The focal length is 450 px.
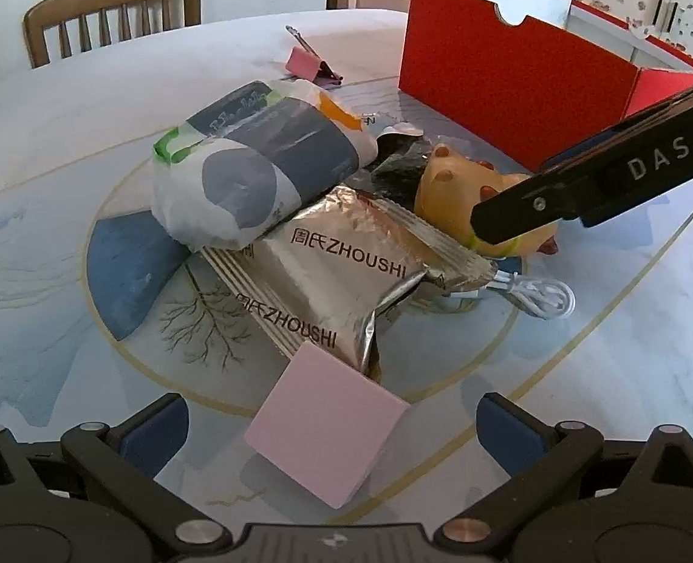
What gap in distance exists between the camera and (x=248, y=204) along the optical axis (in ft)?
0.553

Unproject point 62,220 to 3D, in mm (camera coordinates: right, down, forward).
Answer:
(-171, -37, 235)

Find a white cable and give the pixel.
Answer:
(539,294)

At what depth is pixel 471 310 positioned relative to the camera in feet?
0.697

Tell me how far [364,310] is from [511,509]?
0.351 feet

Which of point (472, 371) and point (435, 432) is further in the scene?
point (472, 371)

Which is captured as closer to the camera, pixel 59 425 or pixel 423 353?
pixel 59 425

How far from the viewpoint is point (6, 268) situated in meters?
0.205

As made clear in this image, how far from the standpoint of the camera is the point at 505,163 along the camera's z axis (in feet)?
1.037

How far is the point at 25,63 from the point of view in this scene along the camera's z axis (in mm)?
840

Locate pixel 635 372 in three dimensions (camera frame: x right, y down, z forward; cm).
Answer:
(14.6, 4.5, 19.2)

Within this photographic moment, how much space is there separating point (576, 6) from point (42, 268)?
61.0 cm

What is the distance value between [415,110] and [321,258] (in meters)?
0.248

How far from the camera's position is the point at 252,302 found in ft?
0.572

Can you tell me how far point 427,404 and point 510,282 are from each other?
8.0 cm

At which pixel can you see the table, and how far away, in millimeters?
[5, 261], 209 millimeters

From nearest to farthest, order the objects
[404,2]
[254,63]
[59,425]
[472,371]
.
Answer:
[59,425]
[472,371]
[254,63]
[404,2]

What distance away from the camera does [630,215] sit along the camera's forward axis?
11.43 inches

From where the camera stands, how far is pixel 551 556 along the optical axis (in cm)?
5.0
